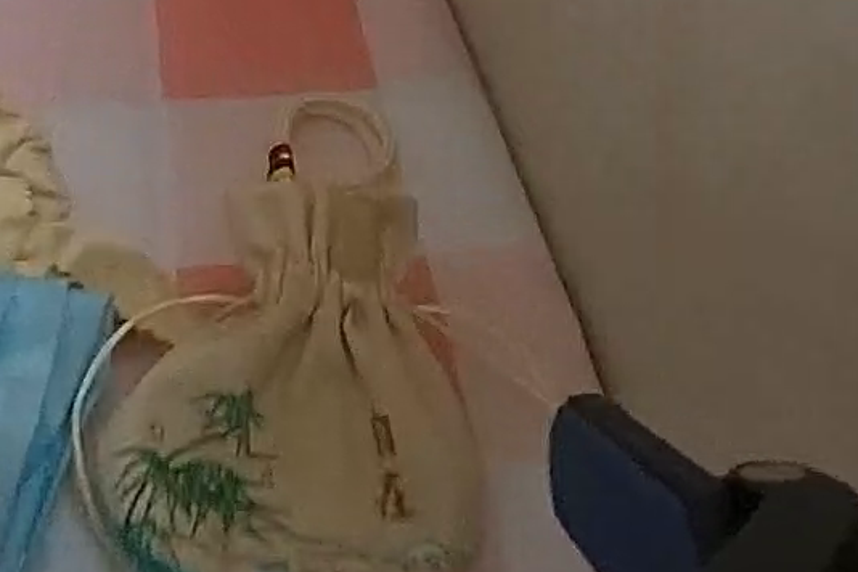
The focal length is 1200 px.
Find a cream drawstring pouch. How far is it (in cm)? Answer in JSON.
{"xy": [291, 471], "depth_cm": 20.7}
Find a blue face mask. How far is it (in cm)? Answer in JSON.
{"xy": [15, 341], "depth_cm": 21.0}
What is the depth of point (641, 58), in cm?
22.2
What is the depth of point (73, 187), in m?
0.276
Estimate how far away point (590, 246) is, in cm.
24.8
